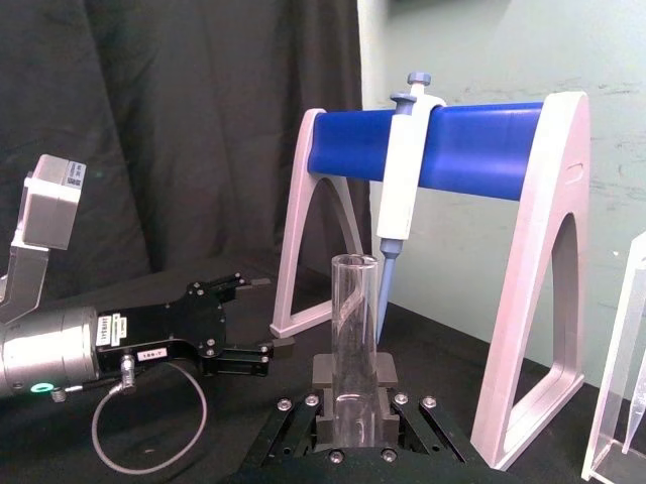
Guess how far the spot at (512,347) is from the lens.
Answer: Around 27.5 cm.
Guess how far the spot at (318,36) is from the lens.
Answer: Around 77.9 cm.
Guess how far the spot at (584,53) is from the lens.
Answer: Around 56.4 cm.
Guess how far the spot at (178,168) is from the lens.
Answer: Around 73.2 cm.
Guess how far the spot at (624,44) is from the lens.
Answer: Around 52.9 cm.
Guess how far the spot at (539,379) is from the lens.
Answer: Around 40.9 cm.
